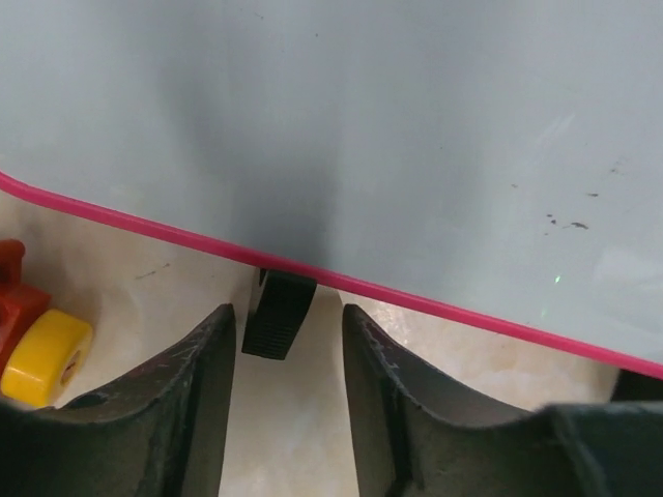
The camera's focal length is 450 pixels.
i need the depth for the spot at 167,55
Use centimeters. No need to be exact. Its depth is about 12 centimeters.
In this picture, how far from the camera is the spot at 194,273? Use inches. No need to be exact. The camera is 6 inches from the spot at 194,273.
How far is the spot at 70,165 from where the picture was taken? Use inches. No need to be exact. The spot at 70,165 sits about 5 inches away.
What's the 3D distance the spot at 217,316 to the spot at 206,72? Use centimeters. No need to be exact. approx 7 centimeters
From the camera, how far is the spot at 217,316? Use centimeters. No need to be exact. Somewhere near 12 centimeters.
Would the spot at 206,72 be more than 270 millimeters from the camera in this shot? No.
